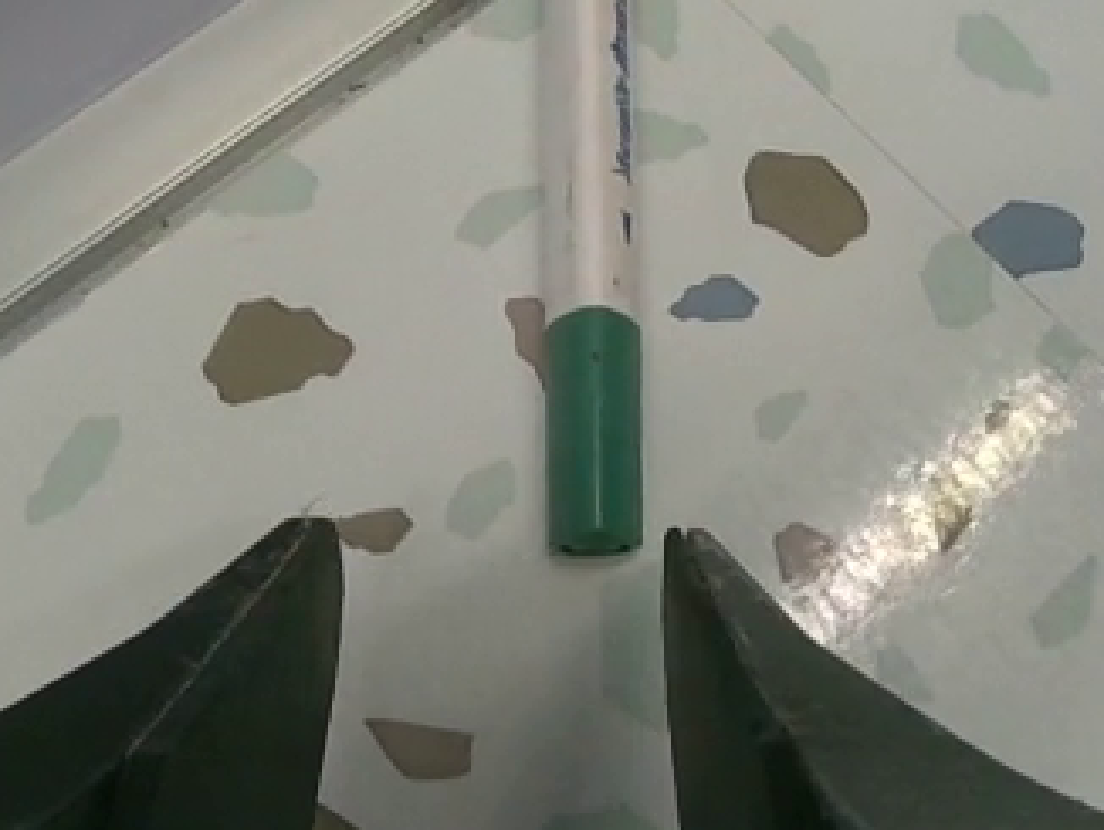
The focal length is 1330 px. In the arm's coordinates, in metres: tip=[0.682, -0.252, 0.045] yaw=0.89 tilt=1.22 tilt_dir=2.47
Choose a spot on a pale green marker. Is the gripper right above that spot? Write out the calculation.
Pale green marker: at (597, 479)
Going straight down, the gripper lands at: (506, 594)
Offset right in the image ≈ 0.011 m
Offset up in the image ≈ 0.013 m
Image right, in the arm's axes = (cos(yaw), sin(yaw)) = (cos(0.89), sin(0.89)) = (0.629, 0.777)
Image up, in the arm's axes = (-sin(yaw), cos(yaw)) = (-0.777, 0.629)
Move = offset right * image right + offset up * image up = 0.011 * (0.629, 0.777) + 0.013 * (-0.777, 0.629) = (-0.003, 0.017) m
Goal = tip + move = (0.682, -0.252) + (-0.003, 0.017) = (0.679, -0.235) m
Distance to move = sqrt((-0.003)^2 + 0.017^2) = 0.017 m
Lined up (within 0.02 m)? 0.017 < 0.02, so yes
